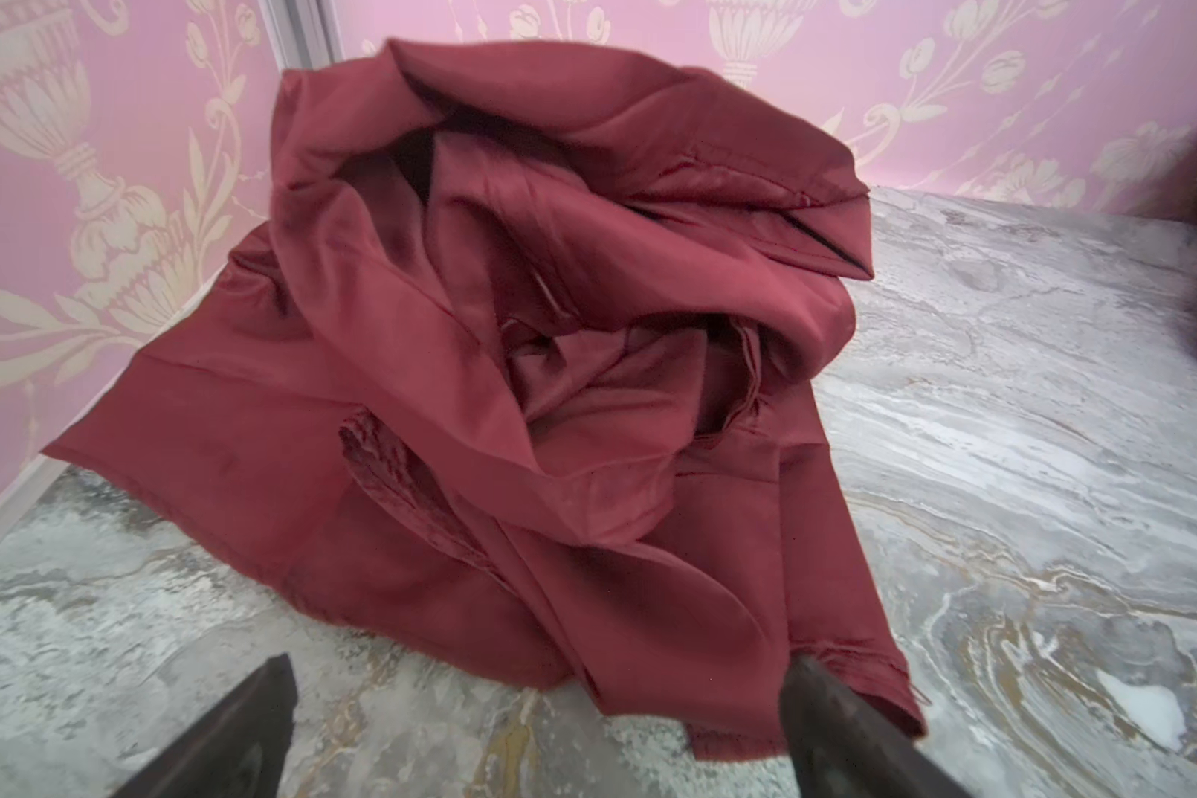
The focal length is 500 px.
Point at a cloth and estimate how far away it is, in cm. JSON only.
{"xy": [475, 418], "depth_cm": 11.0}
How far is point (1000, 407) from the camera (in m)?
0.229
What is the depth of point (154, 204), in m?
0.296
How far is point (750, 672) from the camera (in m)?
0.123
